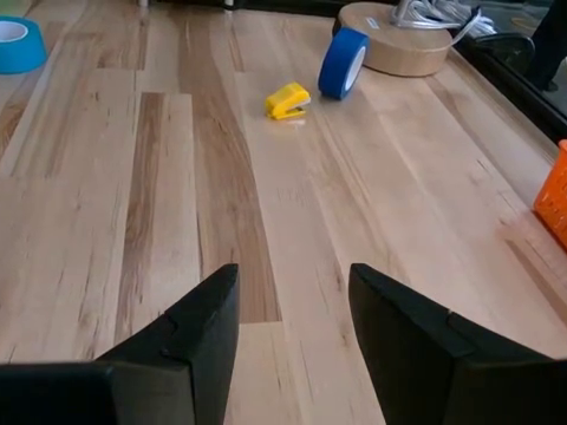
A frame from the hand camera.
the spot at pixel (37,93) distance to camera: 31.1 cm
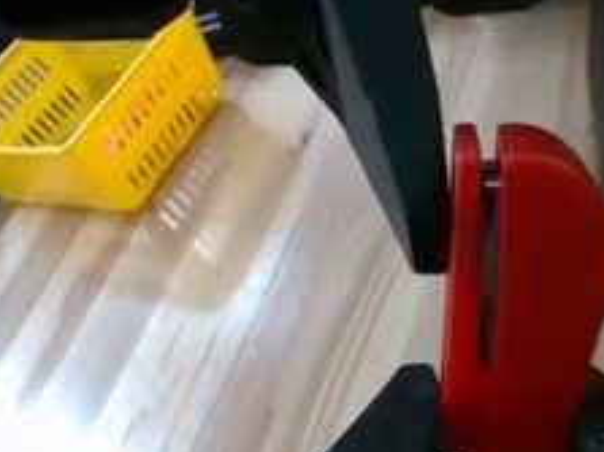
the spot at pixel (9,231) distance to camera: 52.6 cm
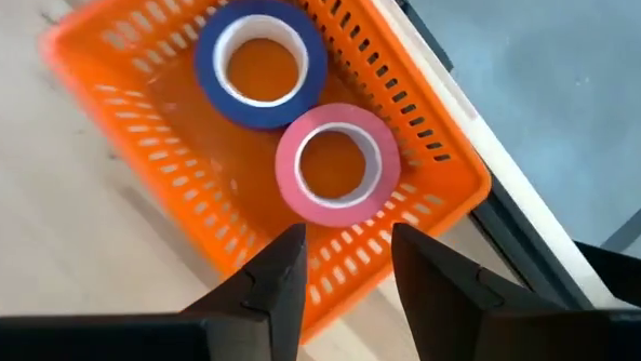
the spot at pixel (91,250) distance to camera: 18.5 cm
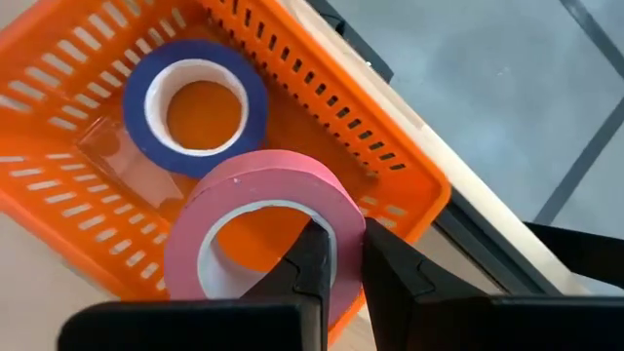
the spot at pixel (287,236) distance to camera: 17.3 cm
